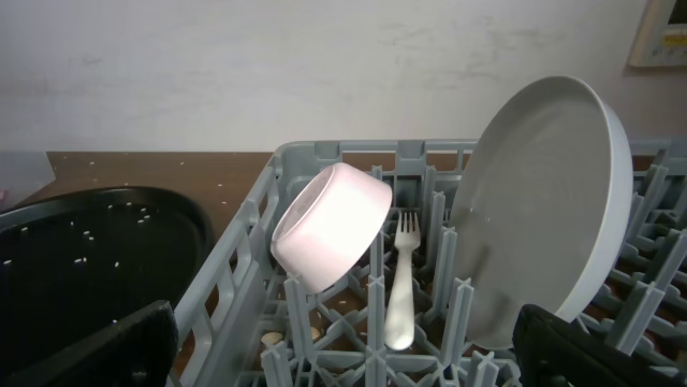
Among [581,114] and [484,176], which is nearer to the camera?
[581,114]

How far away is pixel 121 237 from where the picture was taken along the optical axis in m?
0.426

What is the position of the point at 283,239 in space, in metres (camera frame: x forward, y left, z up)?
(0.267, 0.043, -0.035)

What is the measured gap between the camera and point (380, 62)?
0.556m

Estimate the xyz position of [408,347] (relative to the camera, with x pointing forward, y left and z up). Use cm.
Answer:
(26.6, -5.2, -11.8)

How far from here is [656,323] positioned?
0.889 ft

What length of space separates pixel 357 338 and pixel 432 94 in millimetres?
430

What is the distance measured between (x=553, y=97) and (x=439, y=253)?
0.135 metres

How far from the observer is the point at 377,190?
0.280 meters

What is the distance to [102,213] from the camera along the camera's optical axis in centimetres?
47.6

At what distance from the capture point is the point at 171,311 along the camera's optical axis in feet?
0.309

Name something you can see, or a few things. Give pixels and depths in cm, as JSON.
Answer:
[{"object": "white fork", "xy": [400, 285], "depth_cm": 29.6}]

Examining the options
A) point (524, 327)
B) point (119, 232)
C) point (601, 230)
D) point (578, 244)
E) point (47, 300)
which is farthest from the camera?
point (119, 232)

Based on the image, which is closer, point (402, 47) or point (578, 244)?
point (578, 244)

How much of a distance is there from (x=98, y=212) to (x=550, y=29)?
0.696 meters

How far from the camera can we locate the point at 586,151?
19.9 centimetres

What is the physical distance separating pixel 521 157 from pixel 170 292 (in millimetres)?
339

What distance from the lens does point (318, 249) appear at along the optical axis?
254 millimetres
